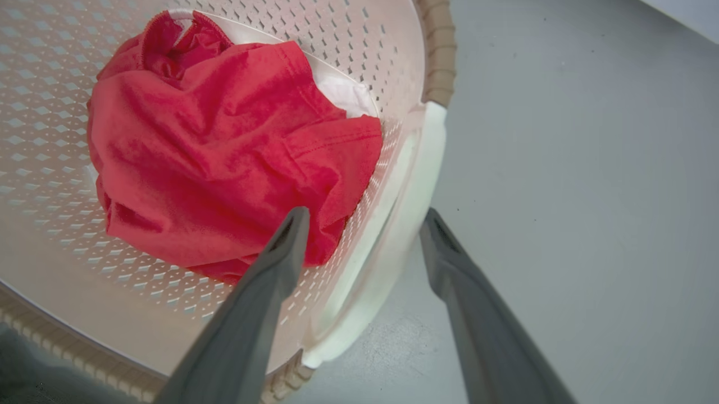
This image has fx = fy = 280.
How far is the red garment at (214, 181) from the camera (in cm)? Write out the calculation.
Actual size ≈ 17.1 cm
Opposite edges: (182, 267), (266, 43)
Size in pixels = √((266 − 182)² + (267 − 43)²) = 239 px
Depth = focal length × actual size ÷ size in pixels = 280 × 17.1 ÷ 239 = 20.0 cm
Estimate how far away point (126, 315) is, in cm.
15.1
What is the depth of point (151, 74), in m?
0.20
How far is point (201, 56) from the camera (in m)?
0.23
